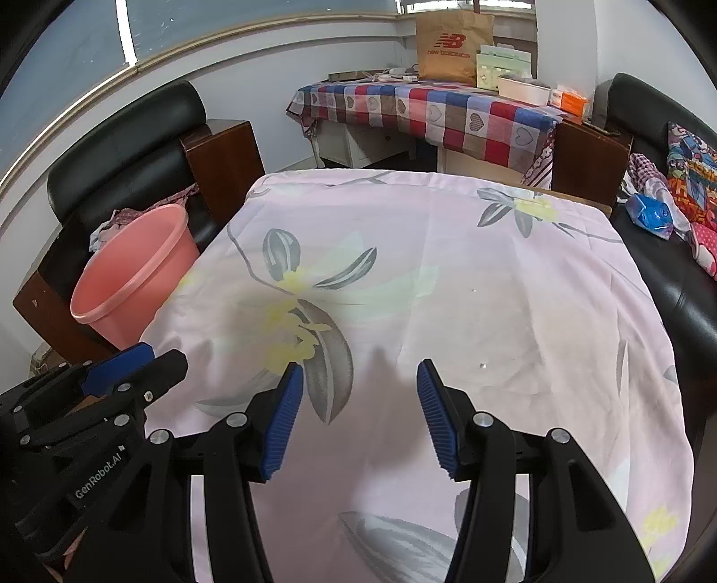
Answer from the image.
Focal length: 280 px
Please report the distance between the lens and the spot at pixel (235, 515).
about 4.2 cm
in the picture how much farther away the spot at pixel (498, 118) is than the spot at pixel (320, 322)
about 35.6 cm
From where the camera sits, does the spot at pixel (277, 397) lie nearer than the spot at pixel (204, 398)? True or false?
true
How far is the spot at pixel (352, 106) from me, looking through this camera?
about 96.6 cm
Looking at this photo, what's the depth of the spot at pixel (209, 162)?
about 55.4 cm
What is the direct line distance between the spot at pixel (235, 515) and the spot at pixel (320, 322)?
about 16.8 cm
